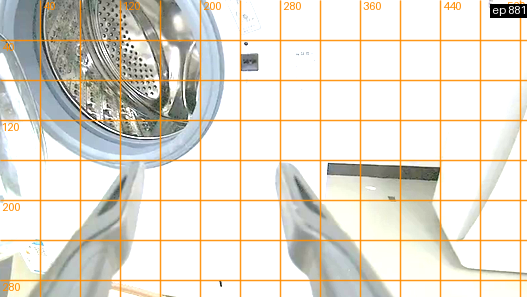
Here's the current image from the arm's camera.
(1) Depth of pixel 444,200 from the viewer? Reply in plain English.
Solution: Around 82.2 cm.
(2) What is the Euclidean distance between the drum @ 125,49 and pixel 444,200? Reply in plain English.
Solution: Estimated: 83.5 cm.
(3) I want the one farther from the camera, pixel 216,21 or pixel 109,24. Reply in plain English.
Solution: I'd go with pixel 109,24.
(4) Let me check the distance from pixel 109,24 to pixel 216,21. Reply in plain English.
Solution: I get 50.3 cm.
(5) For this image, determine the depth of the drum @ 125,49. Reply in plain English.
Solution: Depth: 77.3 cm.
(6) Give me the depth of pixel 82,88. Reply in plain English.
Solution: Looks like 69.8 cm.
